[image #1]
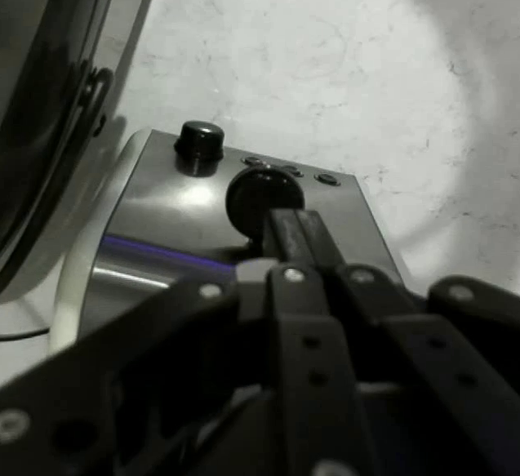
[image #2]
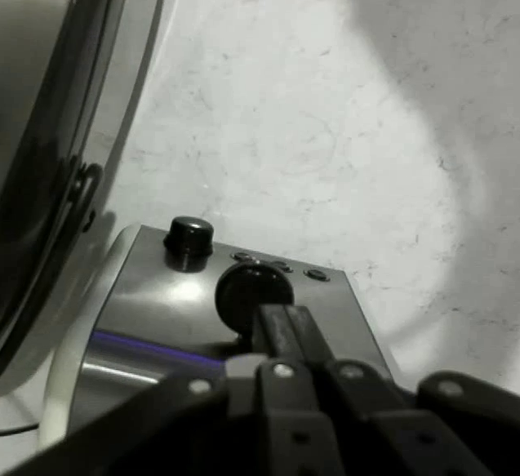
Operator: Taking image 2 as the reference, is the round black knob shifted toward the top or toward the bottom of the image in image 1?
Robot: toward the top
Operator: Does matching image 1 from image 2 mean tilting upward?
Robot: no
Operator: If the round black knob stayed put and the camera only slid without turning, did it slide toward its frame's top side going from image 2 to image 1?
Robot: no
